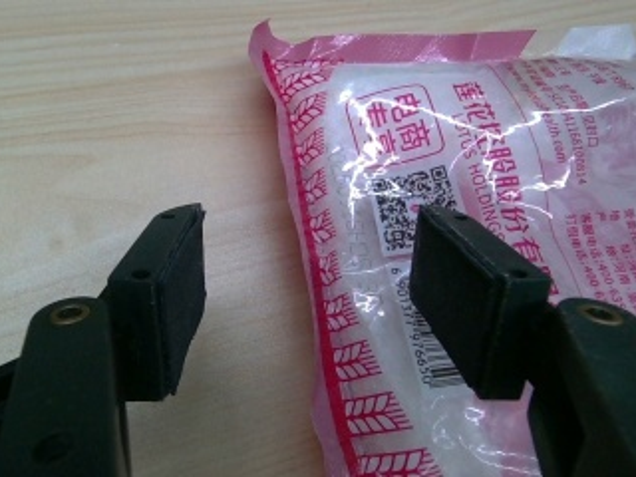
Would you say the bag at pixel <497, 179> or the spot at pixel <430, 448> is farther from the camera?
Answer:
My answer is the bag at pixel <497, 179>.
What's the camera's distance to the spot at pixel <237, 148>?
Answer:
Roughly 14.4 centimetres.
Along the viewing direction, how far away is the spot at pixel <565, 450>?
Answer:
Looks like 6.6 centimetres.
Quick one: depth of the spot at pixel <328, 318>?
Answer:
11.1 centimetres, roughly.
